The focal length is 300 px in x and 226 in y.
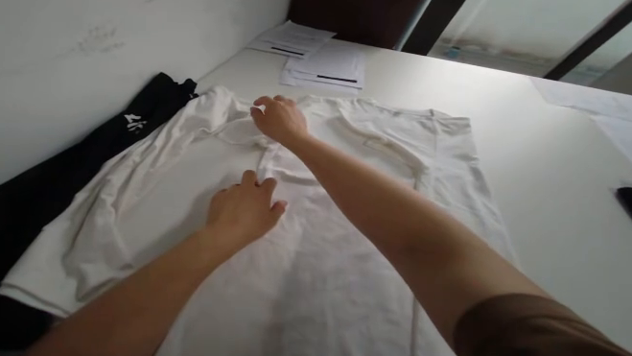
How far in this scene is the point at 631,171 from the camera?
0.74m

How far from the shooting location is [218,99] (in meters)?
0.56

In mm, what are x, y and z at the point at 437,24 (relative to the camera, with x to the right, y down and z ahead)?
(723, -1190, 1718)

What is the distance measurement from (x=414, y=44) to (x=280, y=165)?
1.84 m

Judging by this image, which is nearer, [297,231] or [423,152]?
[297,231]

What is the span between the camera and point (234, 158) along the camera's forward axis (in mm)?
522

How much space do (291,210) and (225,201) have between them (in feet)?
0.40

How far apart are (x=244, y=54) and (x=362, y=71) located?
349mm

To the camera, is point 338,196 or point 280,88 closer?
point 338,196

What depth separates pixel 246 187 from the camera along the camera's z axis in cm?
42.0

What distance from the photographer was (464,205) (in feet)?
1.85

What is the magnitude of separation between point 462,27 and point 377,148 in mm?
2784

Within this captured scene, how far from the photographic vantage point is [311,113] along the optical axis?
0.63 meters

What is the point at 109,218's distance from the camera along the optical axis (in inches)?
14.78

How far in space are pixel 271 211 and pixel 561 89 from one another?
1.09 meters

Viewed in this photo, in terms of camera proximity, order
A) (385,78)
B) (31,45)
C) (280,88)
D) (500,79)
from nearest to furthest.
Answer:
(31,45), (280,88), (385,78), (500,79)

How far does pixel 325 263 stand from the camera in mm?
437

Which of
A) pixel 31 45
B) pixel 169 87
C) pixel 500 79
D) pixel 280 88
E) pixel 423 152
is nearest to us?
pixel 31 45

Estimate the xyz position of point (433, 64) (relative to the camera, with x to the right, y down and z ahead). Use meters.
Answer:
(0.378, -0.485, 0.970)

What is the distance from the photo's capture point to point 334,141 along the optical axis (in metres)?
0.62

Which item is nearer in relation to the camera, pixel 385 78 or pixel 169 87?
pixel 169 87

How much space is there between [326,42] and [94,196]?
2.903 ft

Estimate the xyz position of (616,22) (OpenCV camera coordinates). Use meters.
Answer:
(1.508, -1.057, 1.638)
